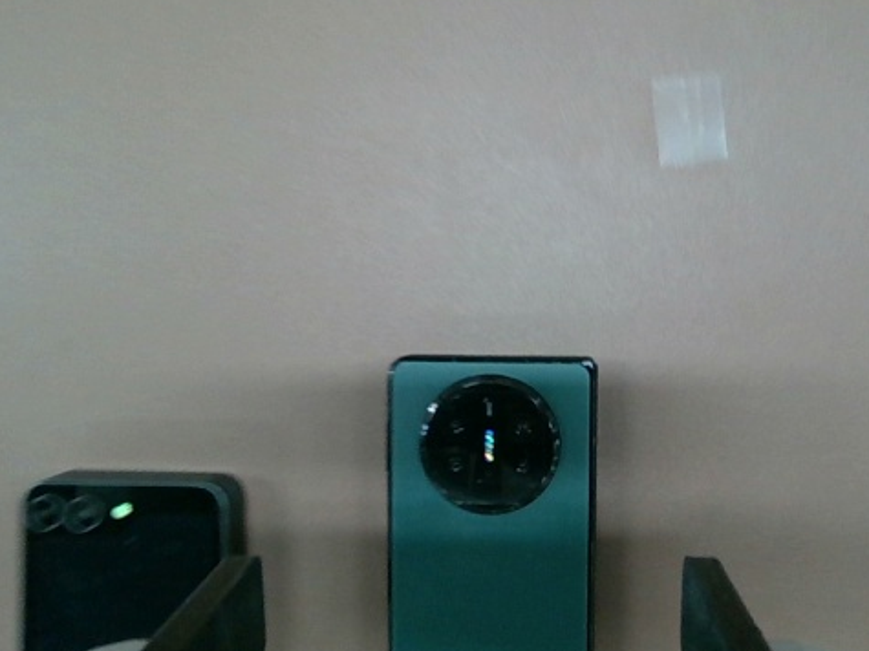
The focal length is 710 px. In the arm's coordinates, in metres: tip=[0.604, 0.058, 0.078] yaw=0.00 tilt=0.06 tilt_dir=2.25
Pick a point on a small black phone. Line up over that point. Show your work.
Small black phone: pixel (112, 582)
Where the gripper would land: (491, 500)
Error right in the image ≈ -0.129 m
Error up in the image ≈ -0.031 m
Image right, in the arm's axes = (cos(yaw), sin(yaw)) = (cos(0.00), sin(0.00)) = (1.000, 0.000)
Image up, in the arm's axes = (-sin(yaw), cos(yaw)) = (0.000, 1.000)
Move = error right × image right + error up × image up = -0.129 × (1.000, 0.000) + (-0.031) × (0.000, 1.000) = (-0.129, -0.031) m
Target = tip + move = (0.604, 0.058) + (-0.129, -0.031) = (0.475, 0.027) m
Length of the move = √((-0.129)² + (-0.031)²) = 0.133 m
Already lined up (within 0.02 m)? 0.133 ≥ 0.02, so no
